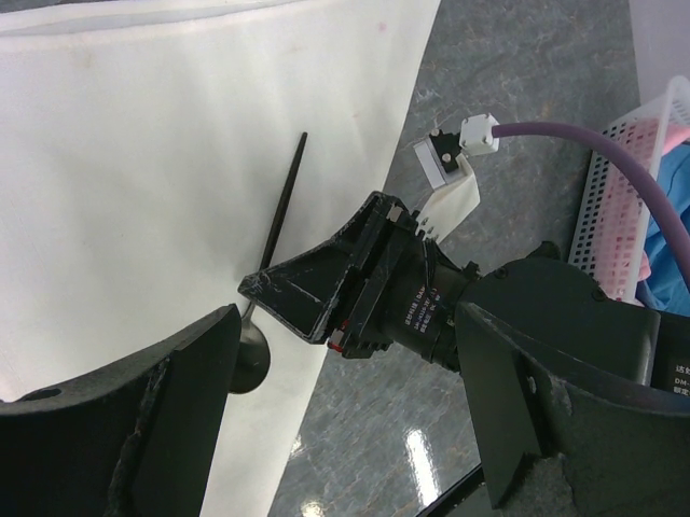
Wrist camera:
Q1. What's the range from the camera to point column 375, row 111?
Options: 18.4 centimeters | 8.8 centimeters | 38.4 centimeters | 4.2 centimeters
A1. 38.4 centimeters

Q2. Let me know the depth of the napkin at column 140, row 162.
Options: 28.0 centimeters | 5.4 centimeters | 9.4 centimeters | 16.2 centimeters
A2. 28.0 centimeters

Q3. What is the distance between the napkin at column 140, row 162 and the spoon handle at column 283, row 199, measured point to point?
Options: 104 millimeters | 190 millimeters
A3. 104 millimeters

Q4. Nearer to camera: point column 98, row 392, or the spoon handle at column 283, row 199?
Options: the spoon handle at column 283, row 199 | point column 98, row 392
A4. point column 98, row 392

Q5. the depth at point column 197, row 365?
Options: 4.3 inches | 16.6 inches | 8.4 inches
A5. 4.3 inches

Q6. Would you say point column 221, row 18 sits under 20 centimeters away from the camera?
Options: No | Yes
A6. No

